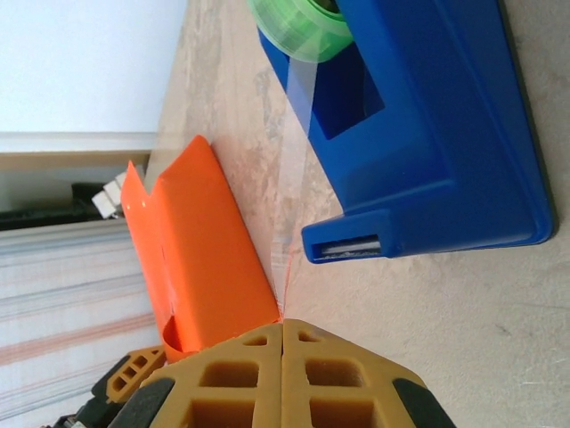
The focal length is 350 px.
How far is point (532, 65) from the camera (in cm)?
11.6
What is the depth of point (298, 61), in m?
0.116
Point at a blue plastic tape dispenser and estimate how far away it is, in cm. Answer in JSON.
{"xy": [422, 137], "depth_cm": 9.9}
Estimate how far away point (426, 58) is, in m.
0.097
